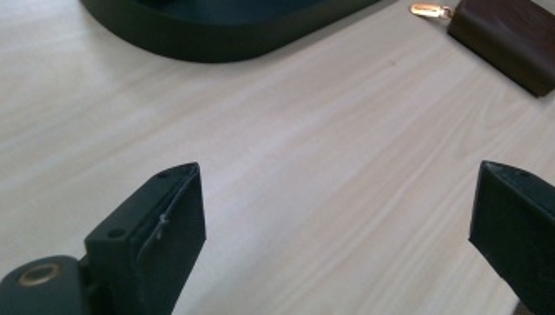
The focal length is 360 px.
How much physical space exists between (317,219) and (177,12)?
15.6 centimetres

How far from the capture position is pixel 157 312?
0.073 meters

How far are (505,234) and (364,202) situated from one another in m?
0.113

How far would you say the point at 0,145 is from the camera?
16.4 centimetres

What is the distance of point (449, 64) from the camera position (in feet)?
0.908

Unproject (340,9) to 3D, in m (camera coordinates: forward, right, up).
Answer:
(0.255, 0.046, 0.106)

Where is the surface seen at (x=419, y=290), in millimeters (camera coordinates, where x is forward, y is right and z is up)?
(172, 70, -66)

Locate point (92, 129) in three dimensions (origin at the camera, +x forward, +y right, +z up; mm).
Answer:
(178, -88, 14)

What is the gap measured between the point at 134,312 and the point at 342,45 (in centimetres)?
22.9

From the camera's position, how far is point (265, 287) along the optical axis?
0.158 metres

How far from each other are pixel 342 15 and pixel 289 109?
4.02 inches

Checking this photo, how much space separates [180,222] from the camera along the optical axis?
0.084 metres

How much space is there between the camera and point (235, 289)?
15.5 cm

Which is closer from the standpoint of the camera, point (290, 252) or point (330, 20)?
point (290, 252)

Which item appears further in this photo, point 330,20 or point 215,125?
point 330,20

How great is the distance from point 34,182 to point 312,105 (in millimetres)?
144

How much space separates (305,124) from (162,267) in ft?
0.482

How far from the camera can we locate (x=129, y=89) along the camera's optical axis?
0.639 ft

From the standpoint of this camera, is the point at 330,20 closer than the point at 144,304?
No

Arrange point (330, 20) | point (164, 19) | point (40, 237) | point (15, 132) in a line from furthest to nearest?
point (330, 20) > point (164, 19) > point (15, 132) > point (40, 237)

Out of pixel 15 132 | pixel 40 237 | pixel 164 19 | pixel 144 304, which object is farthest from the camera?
pixel 164 19

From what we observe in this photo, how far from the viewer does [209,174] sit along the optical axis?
0.180 metres

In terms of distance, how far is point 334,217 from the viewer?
18.3 cm
